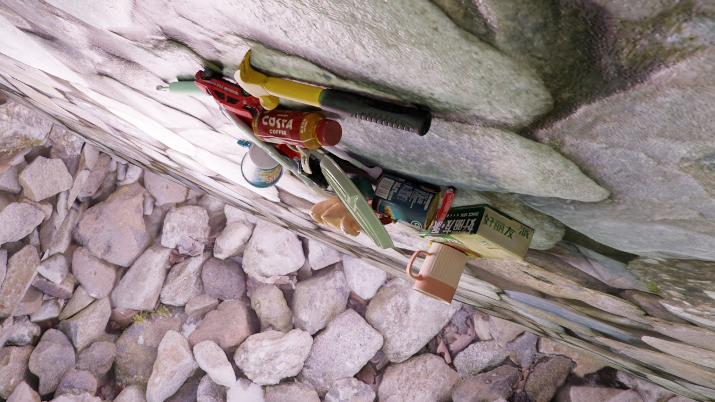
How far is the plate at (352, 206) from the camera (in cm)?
102.0
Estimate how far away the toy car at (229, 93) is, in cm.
83.9
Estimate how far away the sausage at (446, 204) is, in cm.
94.1
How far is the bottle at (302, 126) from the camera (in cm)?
83.1
